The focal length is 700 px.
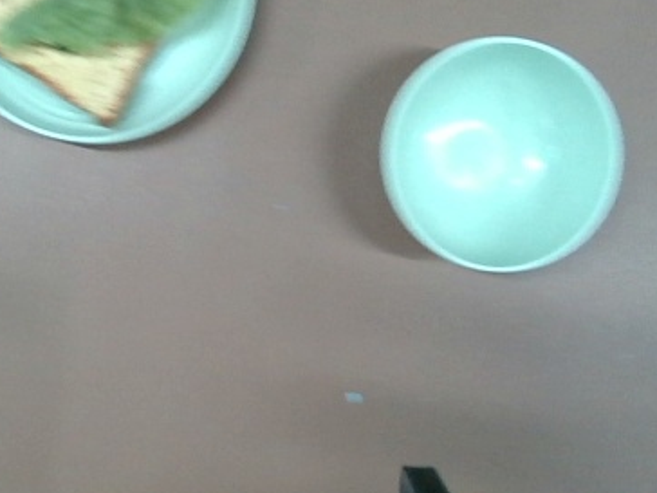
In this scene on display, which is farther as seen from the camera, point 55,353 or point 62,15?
point 55,353

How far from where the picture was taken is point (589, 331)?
19.09 inches

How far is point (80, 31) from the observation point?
40.2cm

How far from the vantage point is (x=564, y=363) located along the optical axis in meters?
0.484

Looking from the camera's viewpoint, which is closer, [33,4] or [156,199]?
[33,4]

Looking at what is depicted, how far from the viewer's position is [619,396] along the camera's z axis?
0.489 m

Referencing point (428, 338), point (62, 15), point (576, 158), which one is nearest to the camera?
point (62, 15)

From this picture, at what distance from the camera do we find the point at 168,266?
453mm

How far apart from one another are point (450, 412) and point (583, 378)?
0.091 m

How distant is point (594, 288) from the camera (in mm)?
484

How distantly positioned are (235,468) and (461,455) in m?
0.150

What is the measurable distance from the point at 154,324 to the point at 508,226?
0.769 feet

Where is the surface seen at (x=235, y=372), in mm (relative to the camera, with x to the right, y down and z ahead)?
(-62, 84, 461)

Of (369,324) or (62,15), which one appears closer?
(62,15)

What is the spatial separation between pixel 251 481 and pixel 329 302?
0.428 ft

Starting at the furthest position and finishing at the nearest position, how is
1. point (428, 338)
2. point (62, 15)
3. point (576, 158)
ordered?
1. point (428, 338)
2. point (576, 158)
3. point (62, 15)

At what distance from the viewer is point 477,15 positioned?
467 mm

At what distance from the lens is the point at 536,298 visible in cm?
48.0

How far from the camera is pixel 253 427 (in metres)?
0.464

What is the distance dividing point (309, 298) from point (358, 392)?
0.070 metres

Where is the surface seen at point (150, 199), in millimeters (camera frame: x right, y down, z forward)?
(-117, -31, 449)

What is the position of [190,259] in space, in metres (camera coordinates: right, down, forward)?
(-0.091, 0.008, 0.454)

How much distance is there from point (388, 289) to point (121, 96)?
0.696 ft
